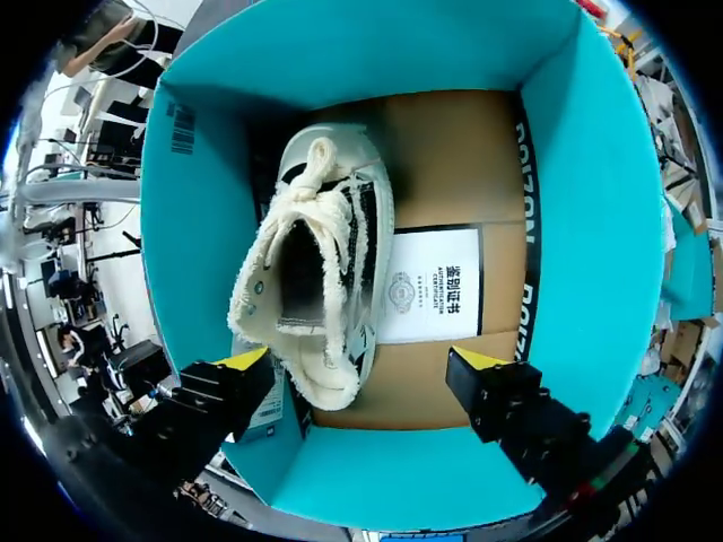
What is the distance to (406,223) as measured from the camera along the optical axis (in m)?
0.21

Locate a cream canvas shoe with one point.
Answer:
(318, 260)

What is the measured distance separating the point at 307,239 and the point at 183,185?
0.10m

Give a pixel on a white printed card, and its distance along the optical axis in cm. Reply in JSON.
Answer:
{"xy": [435, 283], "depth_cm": 21.9}

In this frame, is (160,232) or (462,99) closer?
(160,232)

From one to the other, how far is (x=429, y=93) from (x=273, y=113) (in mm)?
155

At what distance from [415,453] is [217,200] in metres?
0.33

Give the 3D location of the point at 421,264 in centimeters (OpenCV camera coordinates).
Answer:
(5.6, -0.4, 21.9)

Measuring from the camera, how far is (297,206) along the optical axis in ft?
0.47

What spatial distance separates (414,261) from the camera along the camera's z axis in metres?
0.22

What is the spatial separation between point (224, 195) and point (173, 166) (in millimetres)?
55

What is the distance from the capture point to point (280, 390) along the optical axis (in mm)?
209

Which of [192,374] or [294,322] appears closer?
[192,374]

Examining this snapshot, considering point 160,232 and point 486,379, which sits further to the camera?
point 160,232

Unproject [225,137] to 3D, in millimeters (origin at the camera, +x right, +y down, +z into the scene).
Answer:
(-120, -115, 159)

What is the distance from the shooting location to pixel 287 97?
0.17m

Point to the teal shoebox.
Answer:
[588, 260]

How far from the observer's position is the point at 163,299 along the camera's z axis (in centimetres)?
10.9

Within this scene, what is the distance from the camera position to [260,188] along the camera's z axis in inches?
8.07

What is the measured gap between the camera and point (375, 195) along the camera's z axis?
0.17 meters
